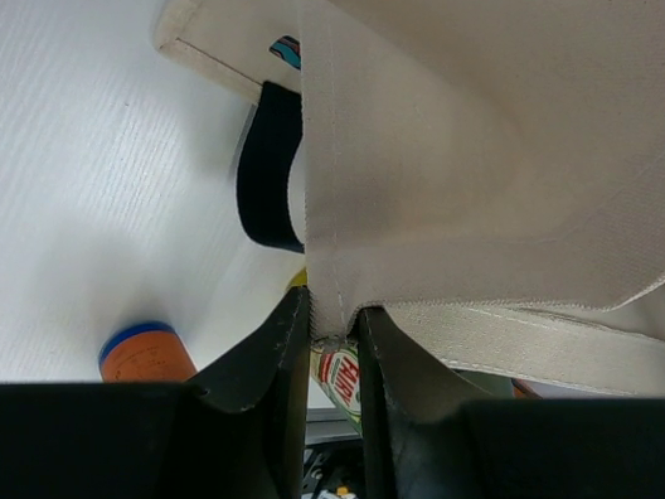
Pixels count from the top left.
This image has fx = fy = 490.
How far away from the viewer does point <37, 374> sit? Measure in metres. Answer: I'd say 0.310 m.
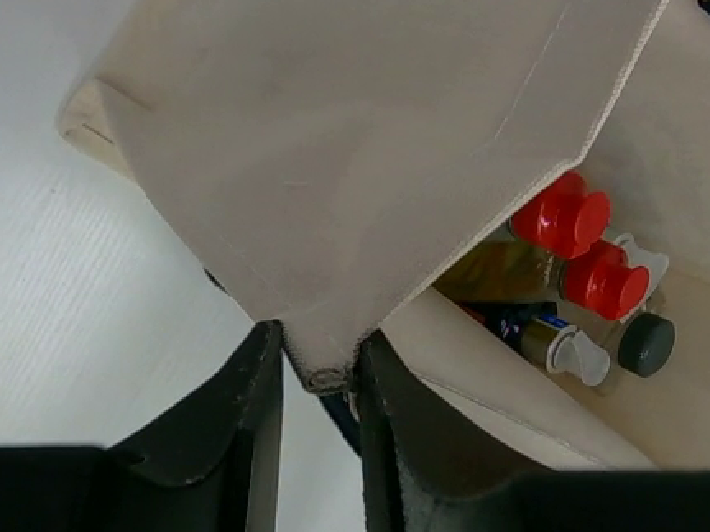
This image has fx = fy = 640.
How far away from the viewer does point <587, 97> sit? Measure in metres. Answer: I'd say 0.141 m.
